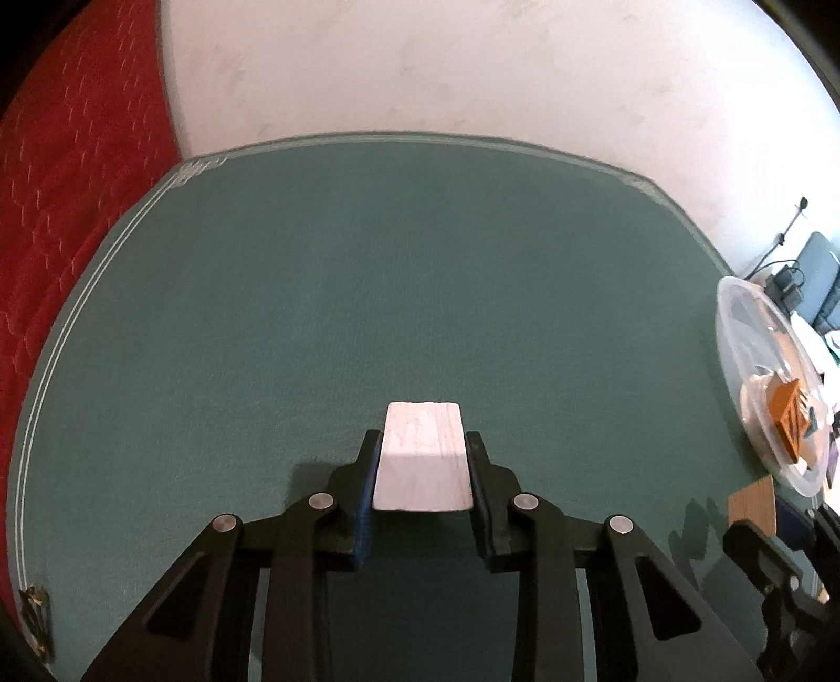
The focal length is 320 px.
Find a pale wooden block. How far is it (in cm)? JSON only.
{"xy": [424, 470], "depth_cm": 9.7}
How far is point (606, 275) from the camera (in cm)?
22.0
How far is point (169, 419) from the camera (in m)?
0.132
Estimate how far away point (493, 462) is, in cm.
13.7
